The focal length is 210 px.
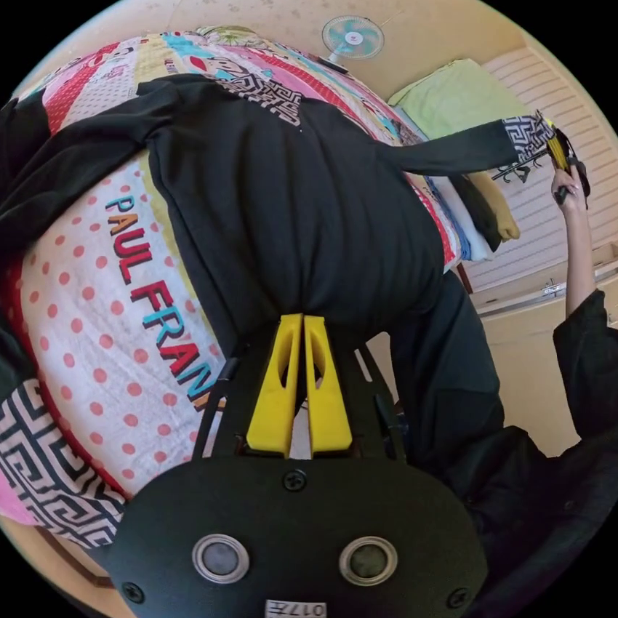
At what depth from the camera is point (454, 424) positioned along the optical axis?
297 mm

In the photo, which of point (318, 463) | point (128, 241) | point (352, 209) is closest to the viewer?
point (318, 463)

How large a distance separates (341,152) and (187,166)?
0.256 metres

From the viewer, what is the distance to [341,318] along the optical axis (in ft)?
0.658

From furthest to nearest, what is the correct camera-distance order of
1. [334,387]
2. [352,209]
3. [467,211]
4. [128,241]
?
1. [467,211]
2. [352,209]
3. [128,241]
4. [334,387]

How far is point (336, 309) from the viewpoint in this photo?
194 millimetres

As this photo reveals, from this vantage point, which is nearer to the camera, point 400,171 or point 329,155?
point 329,155

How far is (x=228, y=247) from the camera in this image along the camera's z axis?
130 mm

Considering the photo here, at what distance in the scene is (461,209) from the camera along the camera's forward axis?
0.508m

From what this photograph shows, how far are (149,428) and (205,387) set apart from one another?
0.049 m

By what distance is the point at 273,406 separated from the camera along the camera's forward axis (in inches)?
2.77

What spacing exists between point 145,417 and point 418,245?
374mm

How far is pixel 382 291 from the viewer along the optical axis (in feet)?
0.753

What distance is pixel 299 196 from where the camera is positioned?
0.187m

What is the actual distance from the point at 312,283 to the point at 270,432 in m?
0.131

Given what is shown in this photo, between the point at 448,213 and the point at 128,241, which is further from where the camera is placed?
the point at 448,213

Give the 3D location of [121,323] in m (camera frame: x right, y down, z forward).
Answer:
(-0.112, 0.007, 0.092)

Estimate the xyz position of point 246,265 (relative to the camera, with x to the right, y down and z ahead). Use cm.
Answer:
(-4.4, -3.1, 14.0)

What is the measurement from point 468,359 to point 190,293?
48.4 centimetres

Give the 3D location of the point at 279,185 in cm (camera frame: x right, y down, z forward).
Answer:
(-2.8, -11.9, 17.7)

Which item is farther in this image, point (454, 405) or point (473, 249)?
point (473, 249)

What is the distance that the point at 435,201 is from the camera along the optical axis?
0.502 meters

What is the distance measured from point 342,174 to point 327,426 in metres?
0.293
